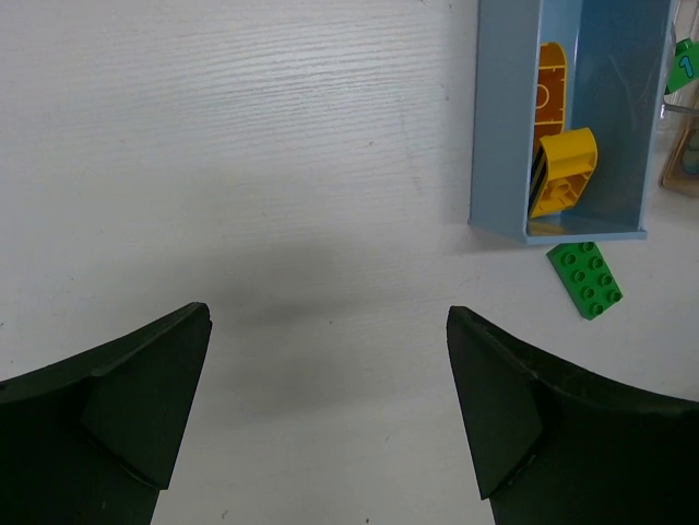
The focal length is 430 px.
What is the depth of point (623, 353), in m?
0.344
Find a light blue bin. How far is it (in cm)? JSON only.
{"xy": [615, 41], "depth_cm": 25.2}
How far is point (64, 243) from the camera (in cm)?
26.7
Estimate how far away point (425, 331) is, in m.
0.315
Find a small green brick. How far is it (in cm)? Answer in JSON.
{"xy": [579, 263], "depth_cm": 31.1}
